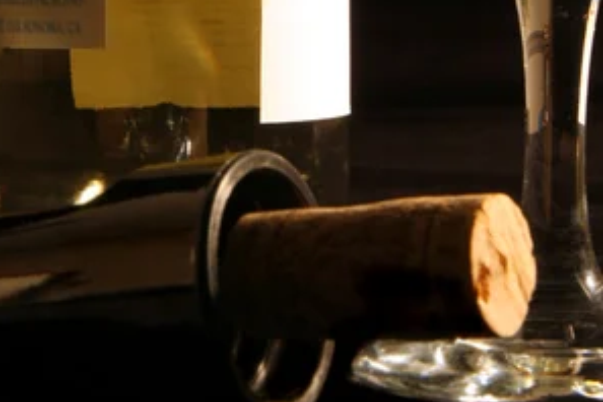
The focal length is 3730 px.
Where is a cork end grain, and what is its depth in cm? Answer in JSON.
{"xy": [502, 264], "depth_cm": 57.9}
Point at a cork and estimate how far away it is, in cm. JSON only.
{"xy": [382, 271], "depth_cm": 57.6}
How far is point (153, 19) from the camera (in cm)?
72.8
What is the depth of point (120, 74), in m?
0.73
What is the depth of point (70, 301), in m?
0.59
